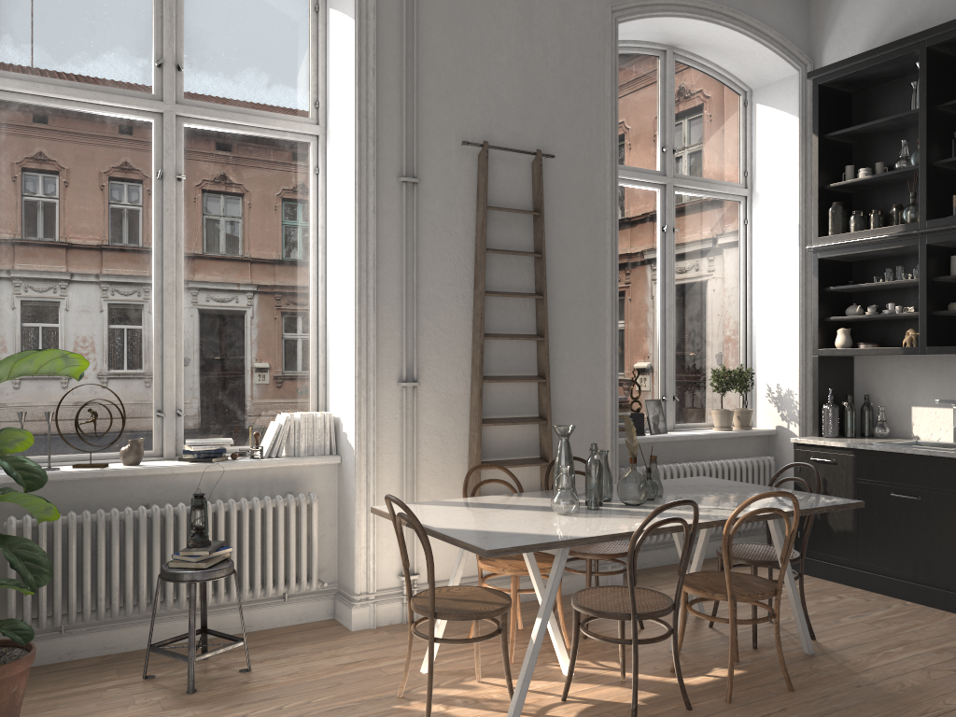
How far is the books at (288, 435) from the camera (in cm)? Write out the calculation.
Opposite edges: (289, 413), (289, 456)
True size ≈ 24.9 cm
Size in the image = 456 - 413 = 43 px
Focal length ≈ 830 px
Depth = focal length * true size / size in the image = 830 * 24.9 / 43 = 480.6 cm
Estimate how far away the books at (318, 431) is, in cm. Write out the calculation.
Opposite edges: (319, 412), (320, 455)
True size ≈ 25.4 cm
Size in the image = sqrt((320 - 319)^2 + (455 - 412)^2) = 43 px
Depth = focal length * true size / size in the image = 830 * 25.4 / 43 = 490.3 cm
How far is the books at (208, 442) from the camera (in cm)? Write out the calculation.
Opposite edges: (184, 445), (233, 442)
True size ≈ 26.6 cm
Size in the image = sqrt((233 - 184)^2 + (445 - 442)^2) = 49 px
Depth = focal length * true size / size in the image = 830 * 26.6 / 49 = 450.6 cm
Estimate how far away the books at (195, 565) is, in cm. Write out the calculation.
Opposite edges: (168, 565), (229, 557)
True size ≈ 29.6 cm
Size in the image = sqrt((229 - 168)^2 + (565 - 557)^2) = 62 px
Depth = focal length * true size / size in the image = 830 * 29.6 / 62 = 396.3 cm
